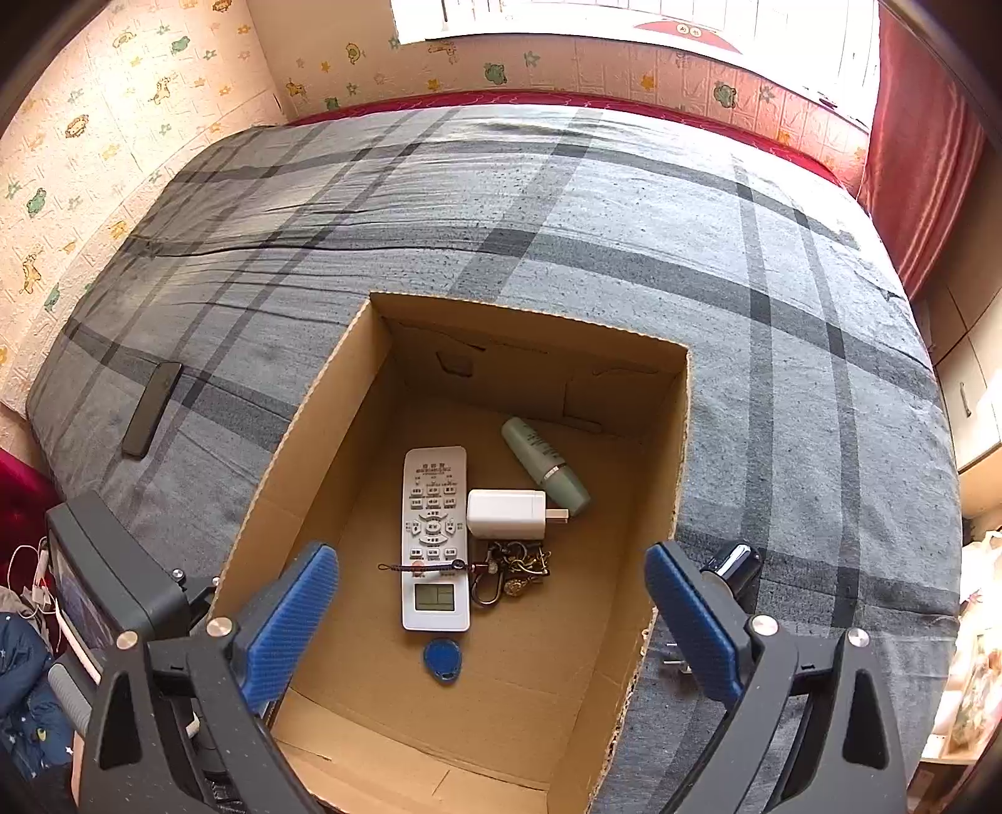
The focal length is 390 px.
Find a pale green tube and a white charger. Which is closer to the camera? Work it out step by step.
Pale green tube: pixel (543, 464), depth ~ 27.3 cm
White charger: pixel (506, 514), depth ~ 23.9 cm
Compare the depths: 23.9 < 27.3
Answer: white charger
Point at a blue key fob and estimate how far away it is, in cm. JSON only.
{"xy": [443, 659], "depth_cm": 23.1}
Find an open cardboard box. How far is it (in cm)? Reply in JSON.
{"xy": [301, 439], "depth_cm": 21.0}
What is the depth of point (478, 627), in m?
0.244
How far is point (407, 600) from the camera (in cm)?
24.3
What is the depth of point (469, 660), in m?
0.234
